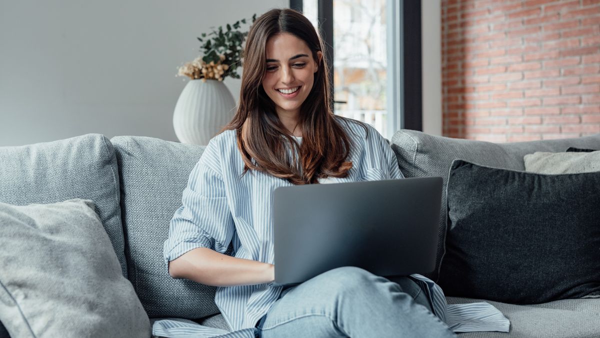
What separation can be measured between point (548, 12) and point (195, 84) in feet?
9.70

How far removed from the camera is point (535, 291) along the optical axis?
155cm

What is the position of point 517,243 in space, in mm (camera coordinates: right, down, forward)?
(600, 206, 1562)

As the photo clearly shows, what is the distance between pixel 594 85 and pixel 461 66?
1077 millimetres

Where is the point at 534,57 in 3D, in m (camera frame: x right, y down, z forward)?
(1.76, -0.84, 4.26)

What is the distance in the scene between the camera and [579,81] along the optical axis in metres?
4.04

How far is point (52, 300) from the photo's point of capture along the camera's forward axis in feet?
3.45

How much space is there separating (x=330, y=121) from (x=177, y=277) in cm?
61

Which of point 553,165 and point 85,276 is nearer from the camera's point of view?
point 85,276

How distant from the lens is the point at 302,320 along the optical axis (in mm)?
1138

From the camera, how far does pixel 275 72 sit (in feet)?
5.00

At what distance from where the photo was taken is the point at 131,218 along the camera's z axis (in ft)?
4.86

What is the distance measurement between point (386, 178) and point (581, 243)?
0.57 metres

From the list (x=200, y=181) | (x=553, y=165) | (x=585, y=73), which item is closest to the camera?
(x=200, y=181)

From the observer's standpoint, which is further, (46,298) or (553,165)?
(553,165)

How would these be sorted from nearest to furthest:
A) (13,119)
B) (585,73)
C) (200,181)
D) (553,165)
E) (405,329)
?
(405,329)
(200,181)
(553,165)
(13,119)
(585,73)

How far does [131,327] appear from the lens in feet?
3.84

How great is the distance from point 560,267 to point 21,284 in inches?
52.7

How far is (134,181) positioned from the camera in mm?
1511

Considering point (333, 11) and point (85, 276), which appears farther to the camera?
point (333, 11)

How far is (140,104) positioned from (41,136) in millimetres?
543

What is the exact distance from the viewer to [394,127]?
4.54m

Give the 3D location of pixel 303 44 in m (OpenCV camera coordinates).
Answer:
(0.01, -0.34, 1.54)
